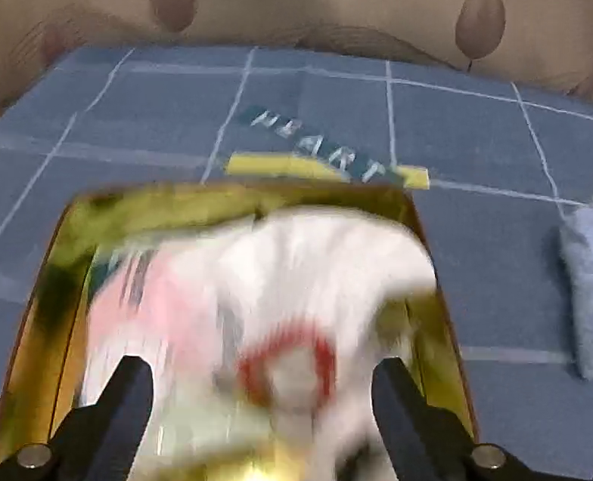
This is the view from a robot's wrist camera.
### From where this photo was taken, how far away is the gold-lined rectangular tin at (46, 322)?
17.6 cm

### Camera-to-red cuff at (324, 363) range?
15.4 cm

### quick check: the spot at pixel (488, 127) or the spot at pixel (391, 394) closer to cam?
the spot at pixel (391, 394)

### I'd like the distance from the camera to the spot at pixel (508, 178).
30.8 cm

